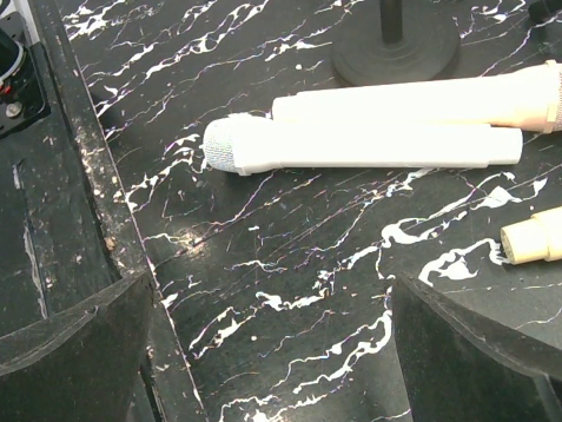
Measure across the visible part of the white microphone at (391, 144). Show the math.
Actual size ≈ 23.1 cm
Opposite edges: (204, 144), (522, 144)
Size in pixels = 522 - 204 = 318 px
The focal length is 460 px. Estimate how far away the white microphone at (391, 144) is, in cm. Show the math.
Depth = focal length × actual size / size in pixels = 460 × 23.1 / 318 = 33.4 cm
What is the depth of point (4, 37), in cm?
49.8
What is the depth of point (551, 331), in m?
0.283
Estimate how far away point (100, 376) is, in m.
0.106
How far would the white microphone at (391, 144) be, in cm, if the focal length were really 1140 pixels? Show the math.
Depth = focal length × actual size / size in pixels = 1140 × 23.1 / 318 = 82.8 cm
